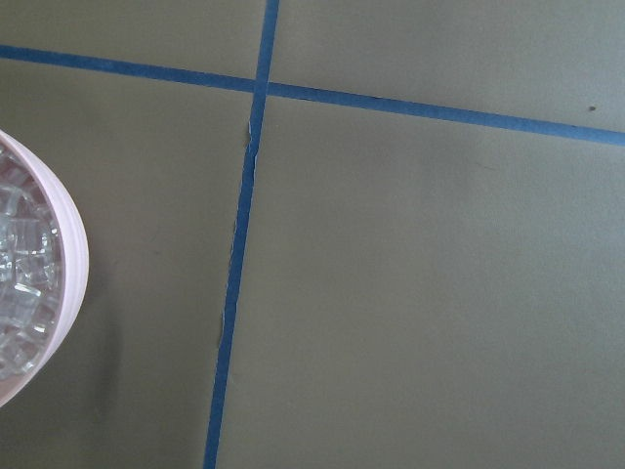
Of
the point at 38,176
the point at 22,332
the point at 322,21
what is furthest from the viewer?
the point at 322,21

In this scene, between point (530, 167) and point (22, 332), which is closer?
point (22, 332)

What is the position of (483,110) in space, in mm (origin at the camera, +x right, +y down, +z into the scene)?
(133, -96, 353)

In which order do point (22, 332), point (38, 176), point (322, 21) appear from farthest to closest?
point (322, 21), point (22, 332), point (38, 176)

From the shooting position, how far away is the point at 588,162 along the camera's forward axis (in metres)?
0.356

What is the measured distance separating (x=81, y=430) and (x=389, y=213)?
296mm

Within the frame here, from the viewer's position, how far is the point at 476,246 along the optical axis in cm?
35.6

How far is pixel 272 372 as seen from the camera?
35.6 cm

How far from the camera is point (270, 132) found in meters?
0.351

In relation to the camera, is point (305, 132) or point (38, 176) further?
point (305, 132)

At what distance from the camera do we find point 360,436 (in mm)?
359

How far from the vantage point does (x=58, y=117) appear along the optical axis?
348 millimetres

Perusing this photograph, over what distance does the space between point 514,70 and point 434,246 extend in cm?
15.1

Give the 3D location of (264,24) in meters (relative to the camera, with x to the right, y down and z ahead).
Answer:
(-0.038, -0.161, 0.349)

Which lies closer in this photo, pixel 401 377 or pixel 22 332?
pixel 22 332

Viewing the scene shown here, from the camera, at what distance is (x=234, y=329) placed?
1.165ft

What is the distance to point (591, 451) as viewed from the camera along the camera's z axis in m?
0.363

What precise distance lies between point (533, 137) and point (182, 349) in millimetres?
322

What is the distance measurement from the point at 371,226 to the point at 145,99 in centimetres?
20.1

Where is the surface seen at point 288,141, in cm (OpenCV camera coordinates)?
(-2.0, -7.2, 35.2)

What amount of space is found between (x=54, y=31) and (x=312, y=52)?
199 millimetres

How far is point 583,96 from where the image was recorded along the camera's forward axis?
35.4cm

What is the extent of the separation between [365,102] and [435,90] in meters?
0.055
